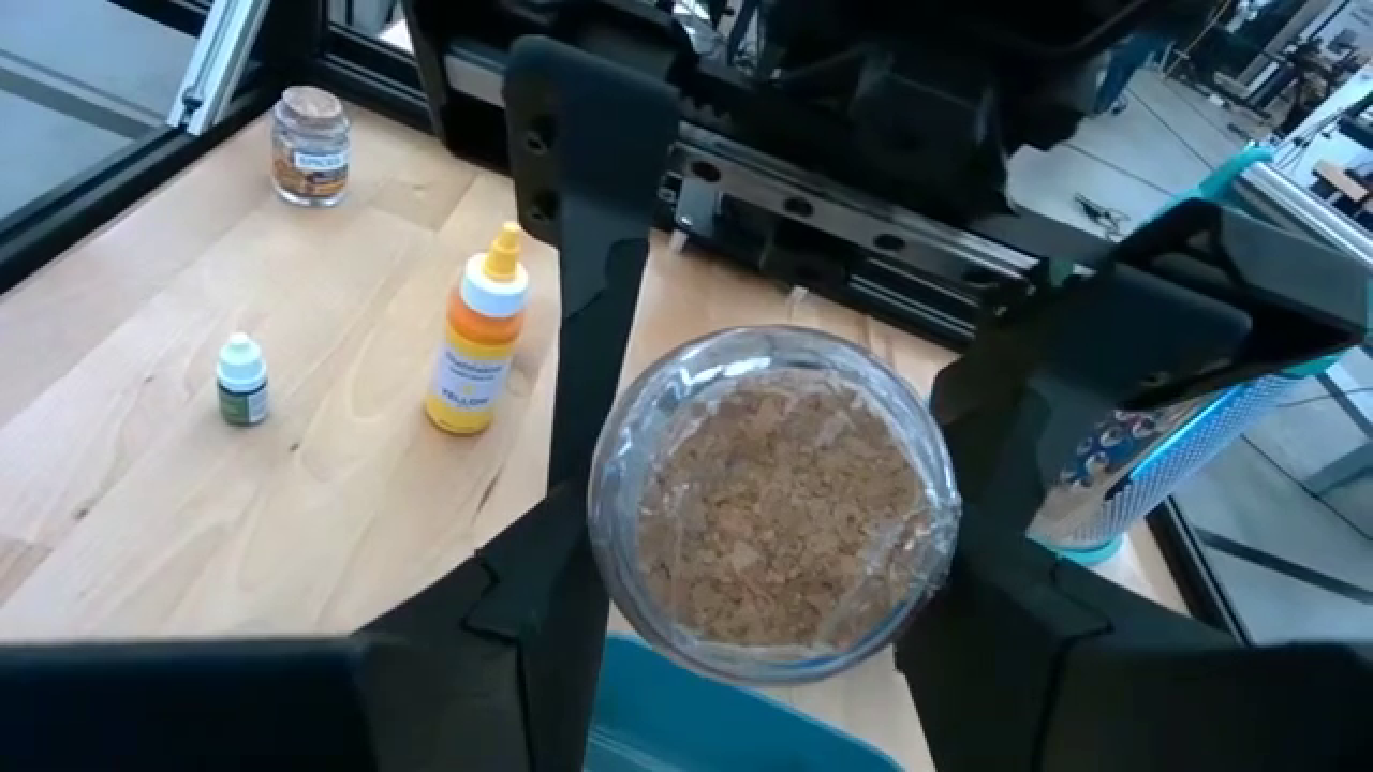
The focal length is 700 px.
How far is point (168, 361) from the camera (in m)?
0.32
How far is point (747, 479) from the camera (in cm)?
7.8
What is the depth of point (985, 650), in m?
0.07
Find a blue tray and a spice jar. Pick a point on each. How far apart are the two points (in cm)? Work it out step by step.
Blue tray: at (674, 721), depth ~ 26.9 cm
Spice jar: at (307, 114), depth ~ 38.9 cm
Gap across the image ~ 35.0 cm
Depth gap = 38.9 - 26.9 = 12.0 cm
Straight-line distance = sqrt(gap across the image**2 + depth gap**2) = sqrt(35.0**2 + 12.0**2) = 37.0 cm
